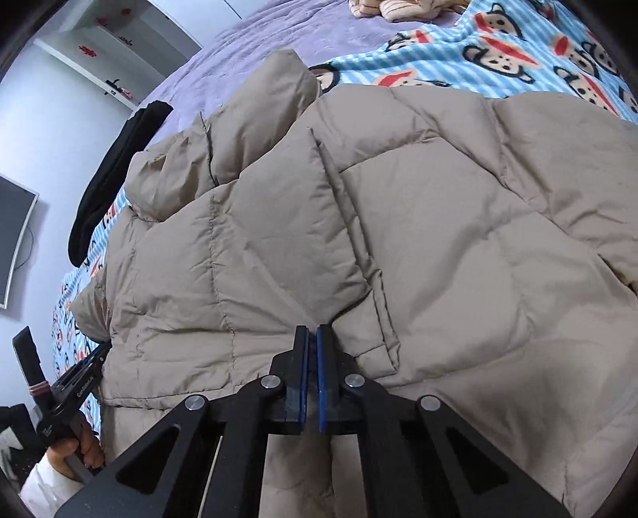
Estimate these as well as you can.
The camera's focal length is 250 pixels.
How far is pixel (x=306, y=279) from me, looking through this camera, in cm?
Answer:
11.6
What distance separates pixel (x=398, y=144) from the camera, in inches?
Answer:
4.9
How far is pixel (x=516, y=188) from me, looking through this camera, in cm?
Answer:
9.2
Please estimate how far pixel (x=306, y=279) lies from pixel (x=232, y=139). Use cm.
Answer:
15.0
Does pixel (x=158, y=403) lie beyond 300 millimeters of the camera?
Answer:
No.
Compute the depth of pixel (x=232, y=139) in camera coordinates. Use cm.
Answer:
18.1
